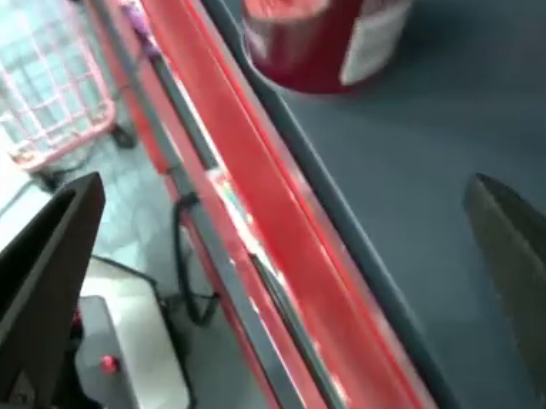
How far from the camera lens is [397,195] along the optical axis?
0.580 ft

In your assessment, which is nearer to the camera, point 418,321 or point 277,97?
point 418,321

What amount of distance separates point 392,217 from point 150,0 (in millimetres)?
174

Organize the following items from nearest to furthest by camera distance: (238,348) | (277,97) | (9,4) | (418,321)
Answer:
(418,321)
(277,97)
(238,348)
(9,4)

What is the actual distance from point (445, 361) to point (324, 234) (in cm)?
5.8

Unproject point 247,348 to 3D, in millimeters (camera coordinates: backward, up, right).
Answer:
(-1010, -314, -57)

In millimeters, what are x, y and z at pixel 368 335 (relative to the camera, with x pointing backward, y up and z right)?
(-162, -45, 32)

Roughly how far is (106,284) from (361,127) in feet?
2.620

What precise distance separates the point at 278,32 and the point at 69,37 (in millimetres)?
1295

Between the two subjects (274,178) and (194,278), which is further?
(194,278)

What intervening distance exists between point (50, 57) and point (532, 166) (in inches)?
52.72

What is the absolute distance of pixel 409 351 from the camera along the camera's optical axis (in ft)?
0.525

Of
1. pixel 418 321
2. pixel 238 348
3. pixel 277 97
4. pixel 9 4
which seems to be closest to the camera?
pixel 418 321

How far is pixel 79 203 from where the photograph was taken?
0.337ft

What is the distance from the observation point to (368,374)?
0.165m

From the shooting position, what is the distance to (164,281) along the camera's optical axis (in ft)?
3.576

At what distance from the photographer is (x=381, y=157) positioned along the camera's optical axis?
0.182 meters

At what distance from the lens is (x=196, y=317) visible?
1.054 meters

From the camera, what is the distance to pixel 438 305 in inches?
6.40

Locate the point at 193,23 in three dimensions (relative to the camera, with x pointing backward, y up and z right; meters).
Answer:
(-0.217, 0.085, -0.038)

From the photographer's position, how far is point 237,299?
102.2 cm

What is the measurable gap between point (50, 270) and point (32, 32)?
1432 millimetres

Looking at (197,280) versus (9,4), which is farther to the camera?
(9,4)
